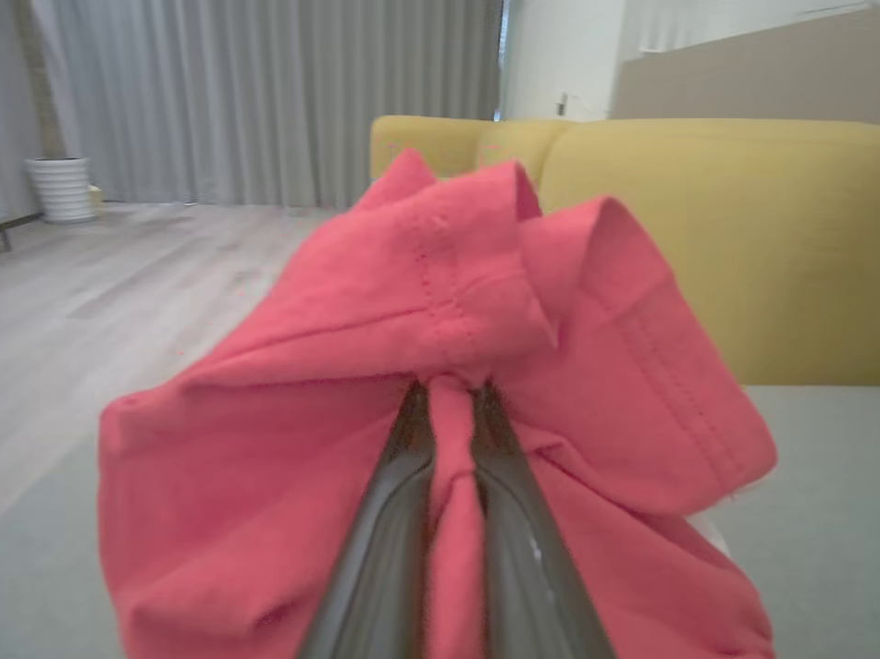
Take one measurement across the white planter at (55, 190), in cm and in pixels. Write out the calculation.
Actual size ≈ 28.7 cm
Opposite edges: (38, 193), (88, 186)
Size in pixels = √((88 - 38)² + (193 - 186)²) = 50 px
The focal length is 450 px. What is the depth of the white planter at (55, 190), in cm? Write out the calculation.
Depth = focal length × actual size / size in pixels = 450 × 28.7 / 50 = 258.3 cm
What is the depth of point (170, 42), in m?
3.001
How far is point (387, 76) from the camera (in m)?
3.278
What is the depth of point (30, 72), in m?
2.426
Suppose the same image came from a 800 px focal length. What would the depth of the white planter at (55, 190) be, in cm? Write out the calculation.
Depth = focal length × actual size / size in pixels = 800 × 28.7 / 50 = 459.2 cm
